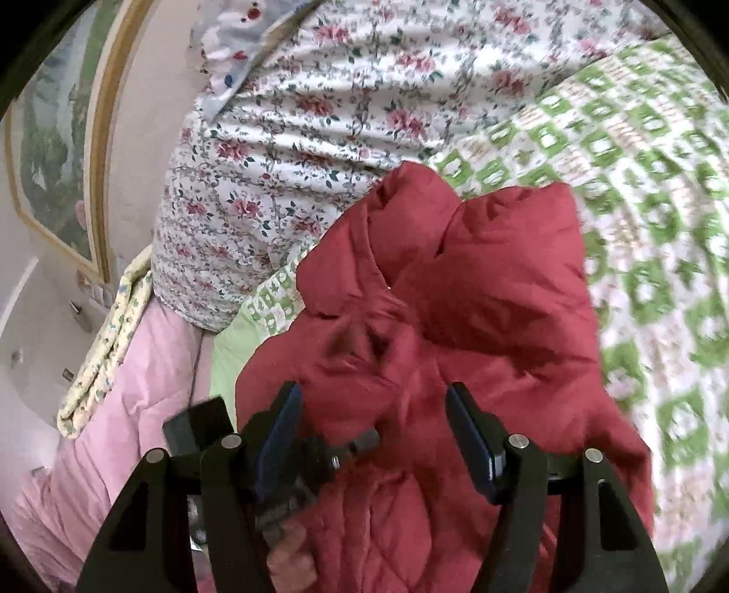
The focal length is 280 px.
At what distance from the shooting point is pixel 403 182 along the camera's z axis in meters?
0.28

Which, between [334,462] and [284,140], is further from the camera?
[284,140]

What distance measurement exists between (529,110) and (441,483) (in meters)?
0.38

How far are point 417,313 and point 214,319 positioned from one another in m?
0.70

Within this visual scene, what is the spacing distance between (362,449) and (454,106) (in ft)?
1.25

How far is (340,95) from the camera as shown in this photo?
0.869ft

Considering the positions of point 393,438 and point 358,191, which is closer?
point 393,438

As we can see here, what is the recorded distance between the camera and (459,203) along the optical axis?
275mm

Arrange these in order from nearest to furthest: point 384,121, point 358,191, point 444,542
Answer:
point 444,542 < point 384,121 < point 358,191

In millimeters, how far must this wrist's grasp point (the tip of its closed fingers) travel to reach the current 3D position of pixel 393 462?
111

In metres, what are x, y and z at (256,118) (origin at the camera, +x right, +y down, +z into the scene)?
(-0.154, -0.262, 0.291)

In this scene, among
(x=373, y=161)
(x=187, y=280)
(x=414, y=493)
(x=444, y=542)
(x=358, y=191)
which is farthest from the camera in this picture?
(x=187, y=280)

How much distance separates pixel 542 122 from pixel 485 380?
0.904ft

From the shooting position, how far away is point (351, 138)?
31.8cm

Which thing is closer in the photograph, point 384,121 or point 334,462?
point 334,462

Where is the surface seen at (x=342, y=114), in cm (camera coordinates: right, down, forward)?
(-3.5, -25.3, 29.4)

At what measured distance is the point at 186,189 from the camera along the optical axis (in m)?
0.37

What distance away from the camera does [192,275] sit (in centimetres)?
56.0

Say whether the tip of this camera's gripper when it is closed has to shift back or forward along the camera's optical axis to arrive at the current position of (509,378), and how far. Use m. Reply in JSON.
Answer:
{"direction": "forward", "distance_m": 0.033}

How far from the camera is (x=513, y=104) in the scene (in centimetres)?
24.4

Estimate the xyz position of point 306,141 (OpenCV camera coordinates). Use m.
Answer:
(-0.085, -0.227, 0.319)

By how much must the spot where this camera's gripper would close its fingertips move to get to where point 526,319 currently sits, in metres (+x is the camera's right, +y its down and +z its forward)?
(0.093, -0.032, 0.020)

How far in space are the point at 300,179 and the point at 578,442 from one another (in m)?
0.41

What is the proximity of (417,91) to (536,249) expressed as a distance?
9.74 inches

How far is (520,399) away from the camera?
0.14m

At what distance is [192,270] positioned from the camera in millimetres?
542

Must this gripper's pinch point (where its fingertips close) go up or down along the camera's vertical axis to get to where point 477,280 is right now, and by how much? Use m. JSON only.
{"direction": "up", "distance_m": 0.057}
